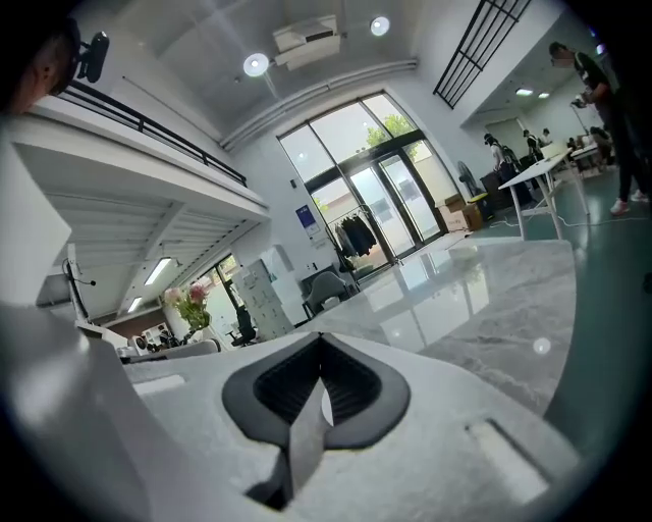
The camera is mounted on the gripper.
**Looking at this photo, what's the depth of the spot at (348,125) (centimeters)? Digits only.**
328.9

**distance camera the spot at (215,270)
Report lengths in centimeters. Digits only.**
399.1

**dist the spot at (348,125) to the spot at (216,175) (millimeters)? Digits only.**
3518

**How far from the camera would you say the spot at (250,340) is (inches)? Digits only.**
135.1

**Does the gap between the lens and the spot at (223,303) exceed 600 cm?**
No.

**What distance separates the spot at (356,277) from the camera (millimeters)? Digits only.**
3418

